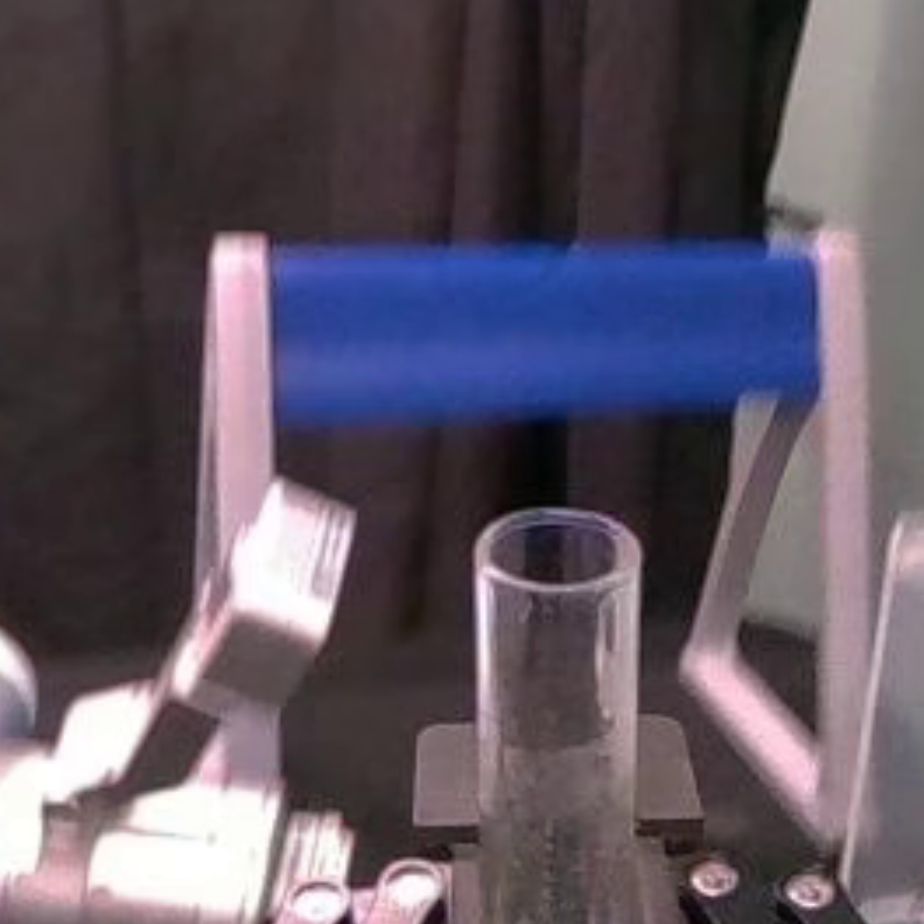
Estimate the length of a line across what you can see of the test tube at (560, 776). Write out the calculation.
Actual size ≈ 1.6 cm
Edge pixels: (481, 776), (631, 776)
Size in the image = 631 − 481 = 150 px
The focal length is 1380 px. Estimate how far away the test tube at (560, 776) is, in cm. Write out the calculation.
Depth = focal length × actual size ÷ size in the image = 1380 × 1.6 ÷ 150 = 14.7 cm
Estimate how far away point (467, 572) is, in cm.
117.5
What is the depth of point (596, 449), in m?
1.016
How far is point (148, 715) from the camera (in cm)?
38.3
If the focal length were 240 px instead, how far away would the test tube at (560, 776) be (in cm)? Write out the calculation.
Depth = focal length × actual size ÷ size in the image = 240 × 1.6 ÷ 150 = 2.6 cm
